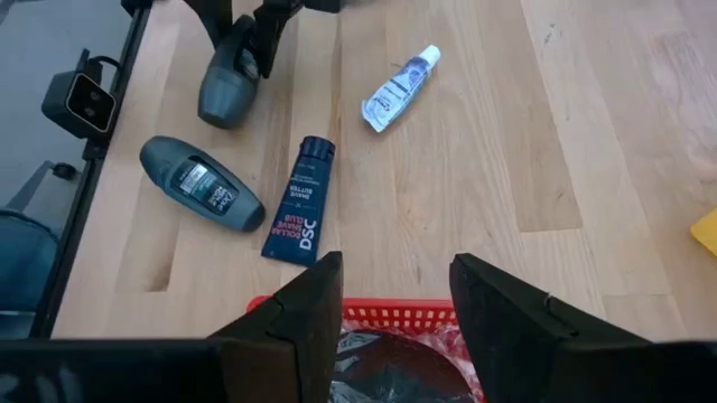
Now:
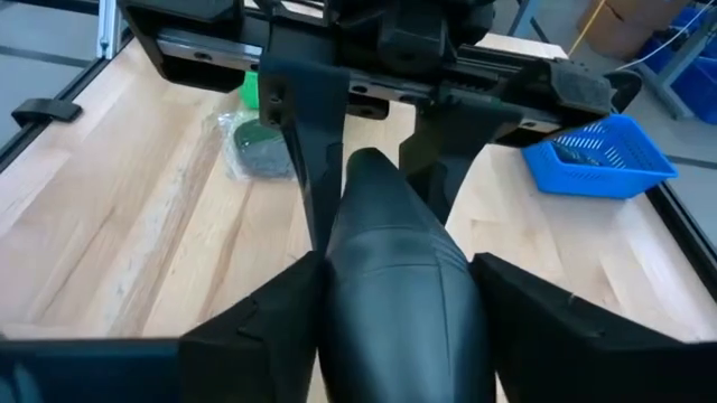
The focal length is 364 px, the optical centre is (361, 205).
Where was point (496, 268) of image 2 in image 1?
on the gripper
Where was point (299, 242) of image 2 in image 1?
[398, 51]
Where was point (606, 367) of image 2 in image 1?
on the gripper
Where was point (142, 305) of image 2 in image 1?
[283, 123]
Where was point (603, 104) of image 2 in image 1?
moved
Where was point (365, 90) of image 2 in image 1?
out of view
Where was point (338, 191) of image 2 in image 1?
moved
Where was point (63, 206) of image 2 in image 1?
[193, 65]
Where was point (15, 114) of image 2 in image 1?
[124, 3]
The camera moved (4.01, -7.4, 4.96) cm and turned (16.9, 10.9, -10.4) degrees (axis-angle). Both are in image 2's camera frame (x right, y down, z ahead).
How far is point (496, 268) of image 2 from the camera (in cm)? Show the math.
Same point in image 1: it moves with the camera, so can't triangulate
Estimated depth ≈ 9.1 cm
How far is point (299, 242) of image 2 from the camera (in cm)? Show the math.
Same point in image 1: (398, 51)
Lens distortion: small
Corrected for the turn = (398, 51) rotated by (-16.9, -10.9, 10.4) degrees = (344, 169)
Shift in y = 169 - 242 = -73 px
Pixels from centre = 169 - 205 = -36 px
Depth = (focal length × move down - pixels from centre × move ahead) / shift = (364 × (-7.4) - (-36) × 4.96) / (-73) = (-2693.6 - (-178.56)) / (-73) = -2515.04 / (-73) = 34.5 cm
